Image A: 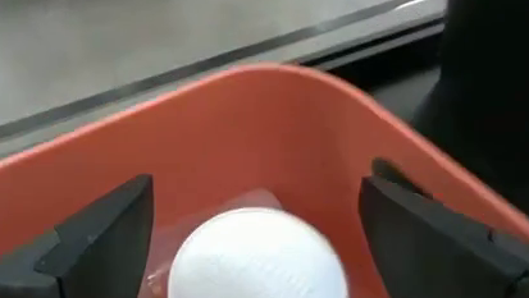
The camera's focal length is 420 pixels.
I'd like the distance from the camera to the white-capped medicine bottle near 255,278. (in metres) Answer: 0.108 m
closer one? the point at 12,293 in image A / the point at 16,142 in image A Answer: the point at 12,293 in image A
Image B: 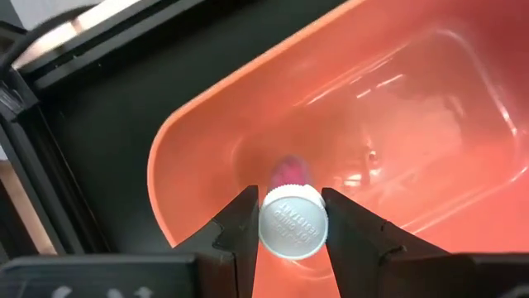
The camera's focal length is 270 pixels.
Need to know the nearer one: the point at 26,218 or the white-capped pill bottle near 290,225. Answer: the white-capped pill bottle near 290,225
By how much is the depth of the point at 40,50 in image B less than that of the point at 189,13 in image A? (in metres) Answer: 1.670 m
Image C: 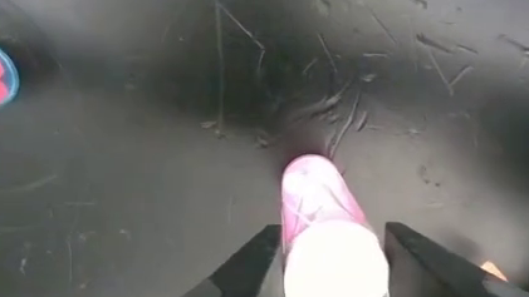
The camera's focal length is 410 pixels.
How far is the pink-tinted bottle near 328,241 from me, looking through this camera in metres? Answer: 0.088 m
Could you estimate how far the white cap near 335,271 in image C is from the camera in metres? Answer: 0.088 m
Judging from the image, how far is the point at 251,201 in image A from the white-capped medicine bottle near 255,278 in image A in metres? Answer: 0.062 m
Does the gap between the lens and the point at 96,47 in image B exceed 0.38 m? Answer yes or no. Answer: no
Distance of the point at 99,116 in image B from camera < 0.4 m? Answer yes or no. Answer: yes
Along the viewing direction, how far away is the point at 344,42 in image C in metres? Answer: 0.141 m
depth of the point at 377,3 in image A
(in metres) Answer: 1.889 m
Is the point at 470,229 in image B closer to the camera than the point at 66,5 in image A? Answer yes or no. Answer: yes
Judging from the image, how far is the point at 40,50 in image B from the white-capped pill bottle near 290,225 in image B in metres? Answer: 0.211 m
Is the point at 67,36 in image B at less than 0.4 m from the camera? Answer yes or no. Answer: yes
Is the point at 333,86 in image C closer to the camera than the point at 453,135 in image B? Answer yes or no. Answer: yes
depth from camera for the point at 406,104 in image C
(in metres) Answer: 0.146 m
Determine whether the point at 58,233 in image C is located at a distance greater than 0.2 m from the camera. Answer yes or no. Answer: no
